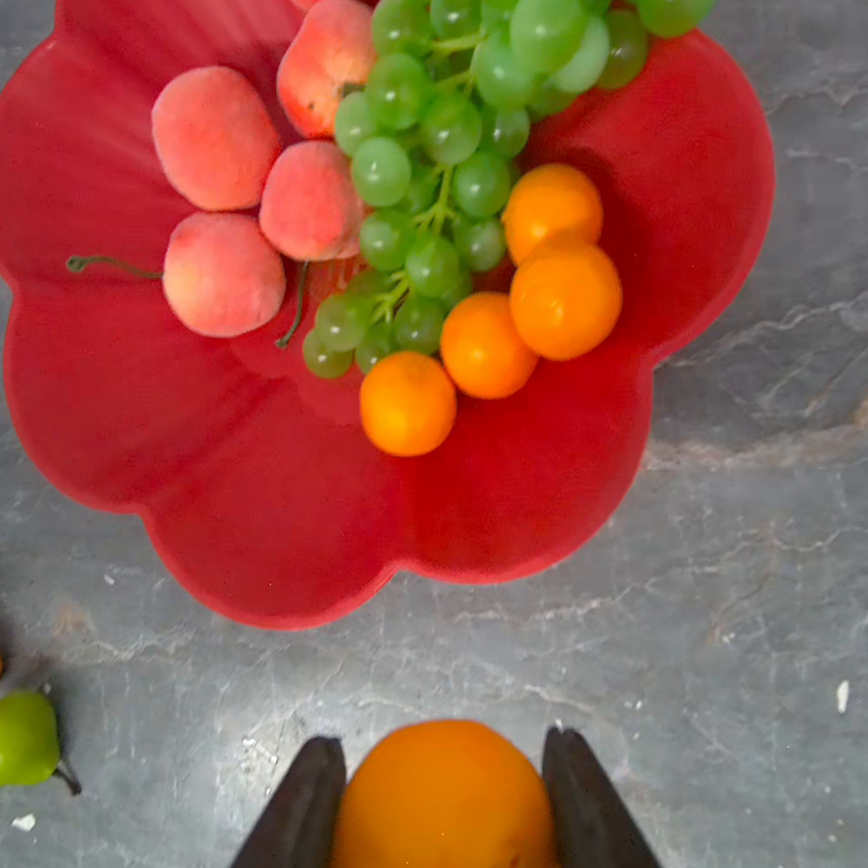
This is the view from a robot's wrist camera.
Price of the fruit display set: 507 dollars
- On which side, left or right, of the fingers is the red scalloped fruit bowl located at (255,497)?
- left
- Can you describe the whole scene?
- A red dish with a wavy edge sits on a grey, marble-like surface, holding green grapes, small orange fruits and fuzzy pinkish-red fruits. At the bottom, a dark two-fingered gripper holds a round orange object. A small green fruit with a dark stem lies at the left edge.
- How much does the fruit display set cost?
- The fruit display set costs 507 dollars.
- Forward gap along the gripper's pointing direction between gripper tips and the red scalloped fruit bowl located at (255,497)?
- about 108 millimeters
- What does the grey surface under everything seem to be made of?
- Stone, or something that looks like it
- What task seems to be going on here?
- The gripper seems to be moving an orange fruit to or from the dish.
